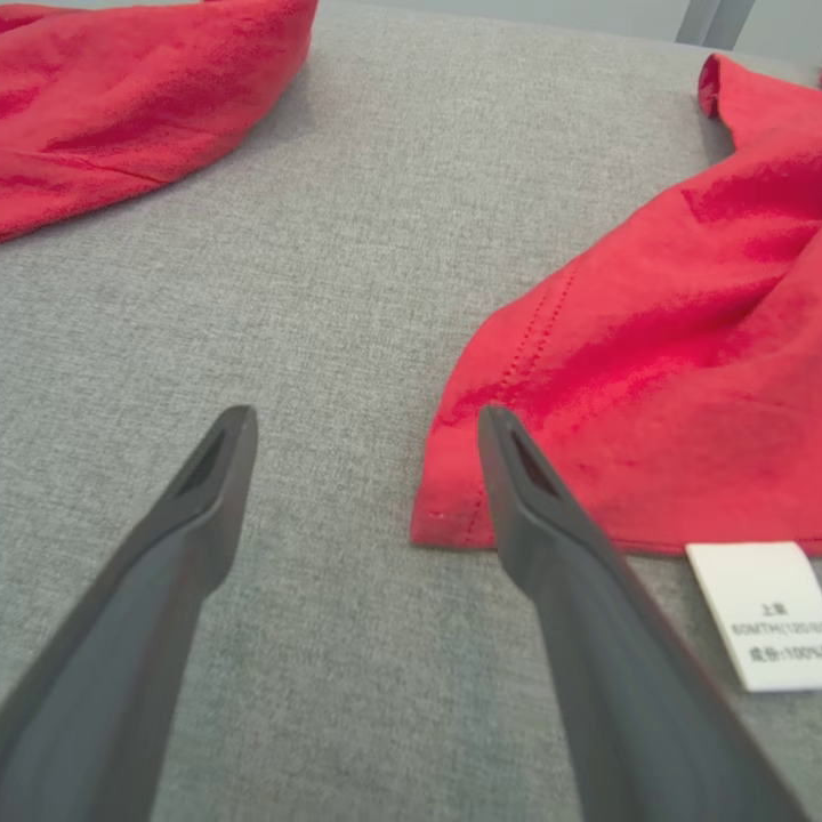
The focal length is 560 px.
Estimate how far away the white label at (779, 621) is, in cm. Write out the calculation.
Actual span ≈ 3.2 cm
Edge pixels: (745, 543), (809, 691)
Span in the image = √((809 − 745)² + (691 − 543)²) = 161 px
Distance = focal length × actual span / span in the image = 560 × 3.2 / 161 = 11.1 cm
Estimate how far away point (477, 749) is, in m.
0.11
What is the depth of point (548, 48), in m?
0.30
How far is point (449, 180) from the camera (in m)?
0.21
